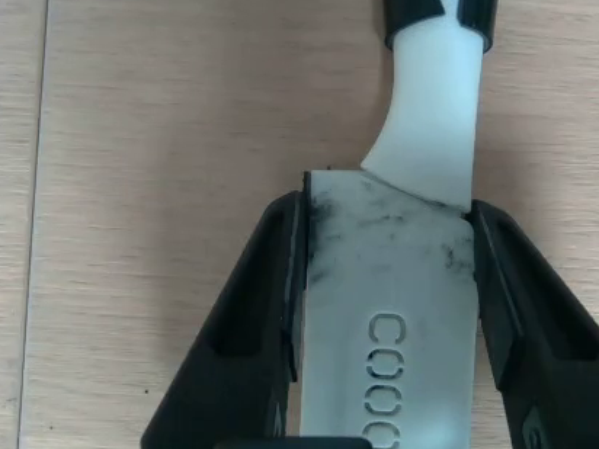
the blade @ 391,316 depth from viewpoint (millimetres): 111
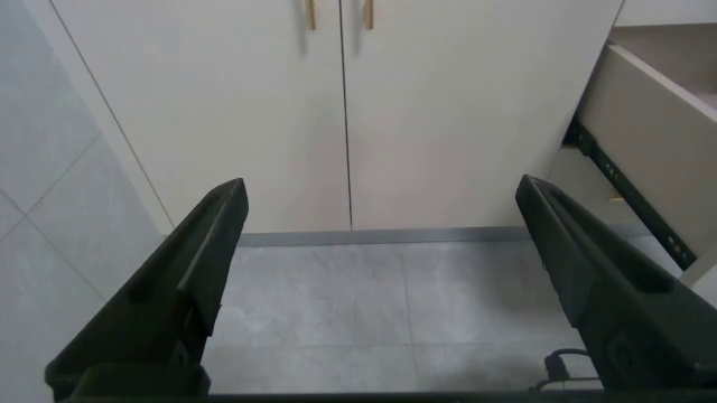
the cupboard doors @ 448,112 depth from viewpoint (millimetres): 661
